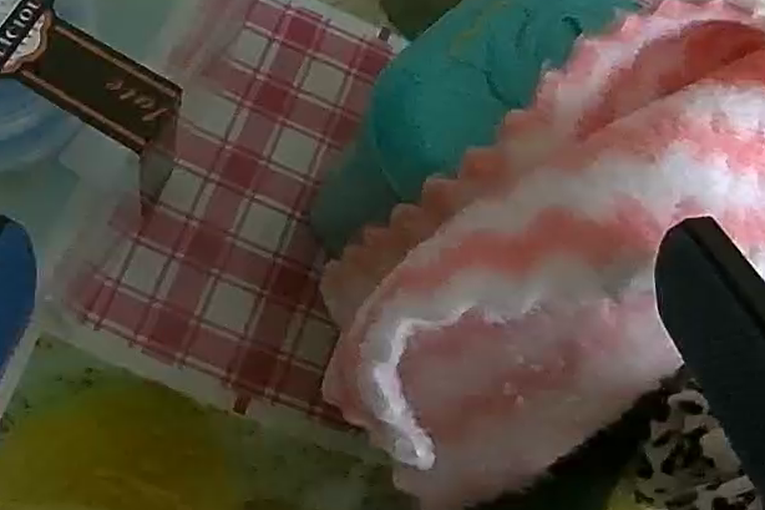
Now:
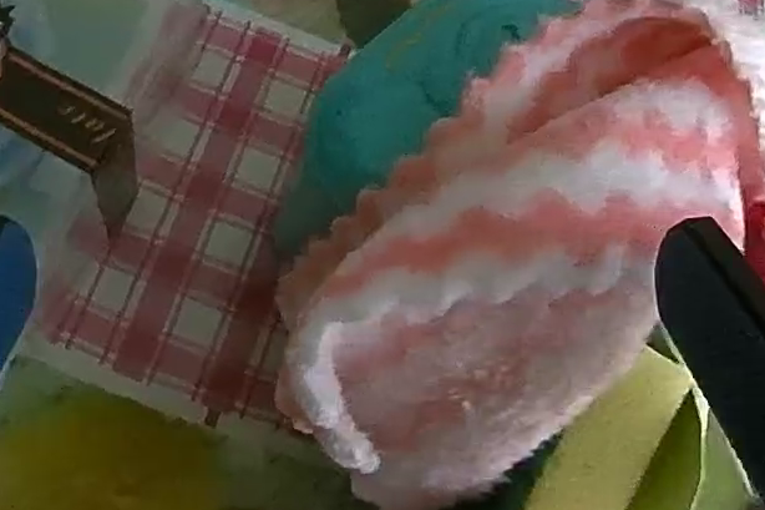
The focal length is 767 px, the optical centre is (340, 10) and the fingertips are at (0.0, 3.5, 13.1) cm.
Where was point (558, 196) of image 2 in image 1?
[632, 198]
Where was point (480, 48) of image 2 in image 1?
[545, 40]
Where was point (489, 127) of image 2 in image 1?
[560, 122]
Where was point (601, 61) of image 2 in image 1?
[664, 60]
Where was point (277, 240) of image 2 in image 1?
[315, 224]
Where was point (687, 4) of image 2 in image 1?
[756, 10]
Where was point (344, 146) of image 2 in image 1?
[407, 133]
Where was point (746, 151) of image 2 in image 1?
out of view
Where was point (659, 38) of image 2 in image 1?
[717, 39]
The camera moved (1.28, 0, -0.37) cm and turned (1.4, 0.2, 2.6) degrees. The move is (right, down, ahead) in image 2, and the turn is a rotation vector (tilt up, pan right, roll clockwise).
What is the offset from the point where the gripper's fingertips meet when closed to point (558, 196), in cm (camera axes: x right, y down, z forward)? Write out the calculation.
Match in image 1: (632, 198)
Lens distortion: too large to triangulate
Depth by eye ~ 11.9 cm
Right of the camera ~ 3.6 cm
Down from the camera ~ 3.0 cm
Offset = (right, down, depth) - fingertips = (3.6, 3.0, 11.9) - (0.0, 3.5, 13.1) = (3.6, -0.5, -1.2) cm
Between the fingers? maybe
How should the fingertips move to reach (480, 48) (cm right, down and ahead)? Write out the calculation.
Match in image 1: (545, 40)
Lens distortion: small
Corrected for the turn = (545, 40) rotated by (-1.4, -0.2, -2.6) degrees = (544, 49)
Shift in x = 544 - 480 = 64 px
Pixels from centre = 544 - 340 = 204 px
Depth = (focal length * move right - pixels from centre * move ahead) / shift = (767 * 1.28 - 204 * (-0.37)) / 64 = (981.76 - (-75.48)) / 64 = 1057.24 / 64 = 16.5 cm
Right of the camera = (x - centre x) * depth / focal length = (480 - 340) * 16.5 / 767 = 3.0 cm
Down from the camera = (y - centre y) * depth / focal length = (48 - 10) * 16.5 / 767 = 0.8 cm
Offset = (right, down, depth) - fingertips = (3.0, 0.8, 16.5) - (0.0, 3.5, 13.1) = (3.0, -2.7, 3.4) cm
Between the fingers? no
